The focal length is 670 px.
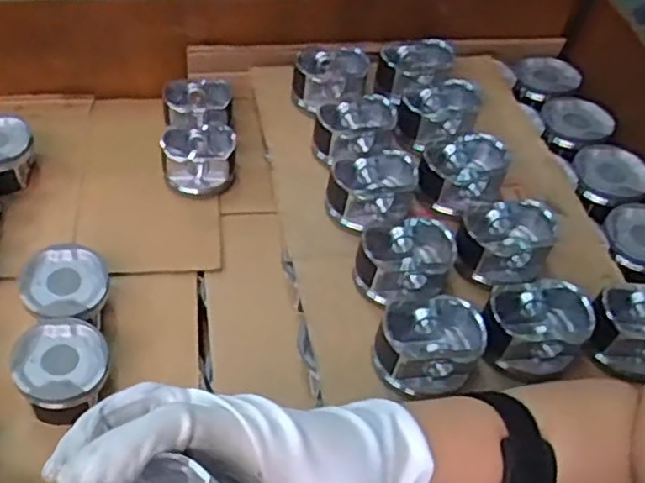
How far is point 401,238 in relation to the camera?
71.0 cm

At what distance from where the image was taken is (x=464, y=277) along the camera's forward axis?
2.412ft

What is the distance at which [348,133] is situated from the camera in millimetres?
798

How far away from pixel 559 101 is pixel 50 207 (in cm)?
71.6

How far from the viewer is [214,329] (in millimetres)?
747

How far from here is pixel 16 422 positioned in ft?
1.989

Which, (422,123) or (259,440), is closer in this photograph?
(259,440)

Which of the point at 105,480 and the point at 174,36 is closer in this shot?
the point at 105,480

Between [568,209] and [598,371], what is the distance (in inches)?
8.76

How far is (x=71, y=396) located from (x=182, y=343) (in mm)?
150

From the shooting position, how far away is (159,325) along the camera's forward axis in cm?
72.3

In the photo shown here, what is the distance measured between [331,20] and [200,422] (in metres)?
0.843

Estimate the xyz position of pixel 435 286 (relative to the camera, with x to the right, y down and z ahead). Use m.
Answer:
(0.111, 0.048, 0.698)

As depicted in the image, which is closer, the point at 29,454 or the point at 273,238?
the point at 29,454

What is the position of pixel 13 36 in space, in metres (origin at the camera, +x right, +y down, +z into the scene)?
(-0.420, -0.276, 0.895)

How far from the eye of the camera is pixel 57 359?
0.616 meters

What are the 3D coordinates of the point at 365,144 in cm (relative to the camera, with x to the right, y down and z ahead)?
(4.6, -11.0, 81.2)

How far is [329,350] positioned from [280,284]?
160 millimetres

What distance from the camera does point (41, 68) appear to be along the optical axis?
3.074ft

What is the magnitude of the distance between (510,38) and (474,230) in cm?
45.1

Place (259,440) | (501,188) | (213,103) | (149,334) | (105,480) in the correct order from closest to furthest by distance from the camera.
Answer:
1. (105,480)
2. (259,440)
3. (149,334)
4. (501,188)
5. (213,103)

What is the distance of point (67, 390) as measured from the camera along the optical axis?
595 mm

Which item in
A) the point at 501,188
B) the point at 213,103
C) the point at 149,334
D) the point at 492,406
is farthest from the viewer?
the point at 213,103
